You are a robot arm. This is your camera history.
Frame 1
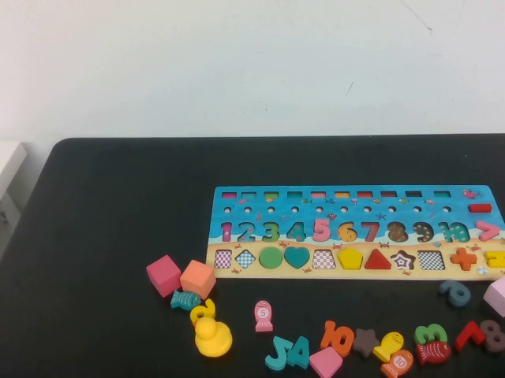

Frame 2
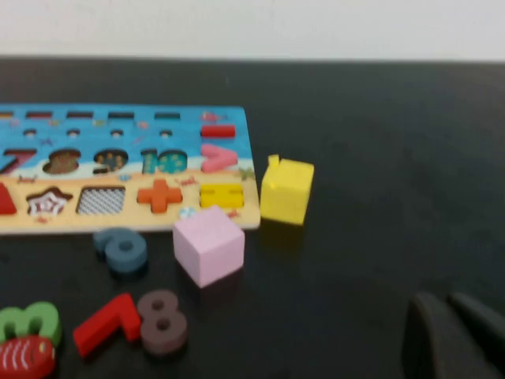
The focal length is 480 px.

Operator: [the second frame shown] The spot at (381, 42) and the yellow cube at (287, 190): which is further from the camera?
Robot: The spot at (381, 42)
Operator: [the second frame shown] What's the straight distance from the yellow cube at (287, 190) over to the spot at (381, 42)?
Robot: Around 0.374 metres
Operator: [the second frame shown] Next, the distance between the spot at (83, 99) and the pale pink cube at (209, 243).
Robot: Around 0.264 metres
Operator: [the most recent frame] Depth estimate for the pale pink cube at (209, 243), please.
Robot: Around 0.270 metres
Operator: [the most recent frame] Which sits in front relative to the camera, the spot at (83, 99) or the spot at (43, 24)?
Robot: The spot at (83, 99)
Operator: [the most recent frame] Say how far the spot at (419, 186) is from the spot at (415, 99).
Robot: Around 0.155 metres
